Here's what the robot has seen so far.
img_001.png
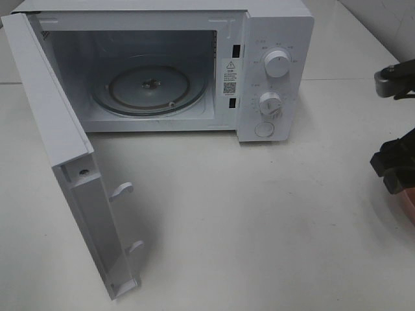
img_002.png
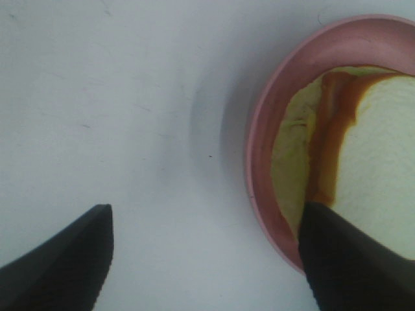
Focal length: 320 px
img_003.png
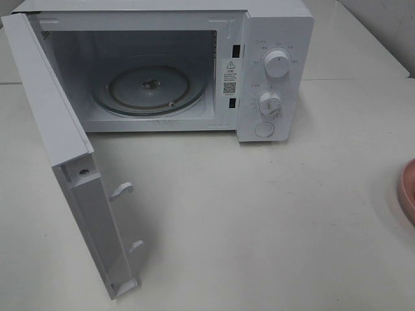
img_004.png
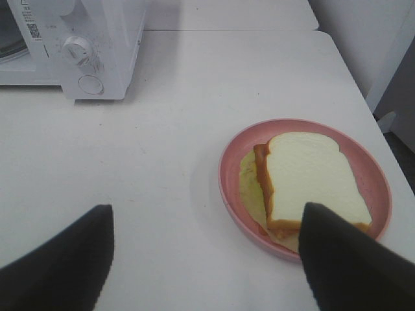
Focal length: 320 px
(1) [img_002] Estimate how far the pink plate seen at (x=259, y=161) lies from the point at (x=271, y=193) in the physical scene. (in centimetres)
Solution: 2.6 cm
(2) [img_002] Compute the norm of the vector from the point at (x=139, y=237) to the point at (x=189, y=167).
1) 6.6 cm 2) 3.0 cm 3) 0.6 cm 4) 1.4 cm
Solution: 1
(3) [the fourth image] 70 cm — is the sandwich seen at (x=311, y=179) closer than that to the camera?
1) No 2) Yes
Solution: 2
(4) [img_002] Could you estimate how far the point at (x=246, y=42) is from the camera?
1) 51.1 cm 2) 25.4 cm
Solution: 2
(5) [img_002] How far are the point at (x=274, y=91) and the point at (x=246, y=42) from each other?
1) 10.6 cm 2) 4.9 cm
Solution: 2
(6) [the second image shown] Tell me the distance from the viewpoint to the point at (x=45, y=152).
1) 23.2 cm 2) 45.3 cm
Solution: 1
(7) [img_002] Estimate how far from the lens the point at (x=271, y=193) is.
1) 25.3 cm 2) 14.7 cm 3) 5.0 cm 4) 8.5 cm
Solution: 1
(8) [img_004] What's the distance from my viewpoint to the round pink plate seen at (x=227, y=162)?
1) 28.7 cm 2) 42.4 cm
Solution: 2
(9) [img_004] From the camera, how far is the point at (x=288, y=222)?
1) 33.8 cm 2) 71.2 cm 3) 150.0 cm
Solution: 1
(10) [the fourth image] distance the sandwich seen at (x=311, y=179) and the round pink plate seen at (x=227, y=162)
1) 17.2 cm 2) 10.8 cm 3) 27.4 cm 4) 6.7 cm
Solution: 2
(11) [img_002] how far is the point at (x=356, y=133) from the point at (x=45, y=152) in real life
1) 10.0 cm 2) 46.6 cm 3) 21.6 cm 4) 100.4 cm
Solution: 3
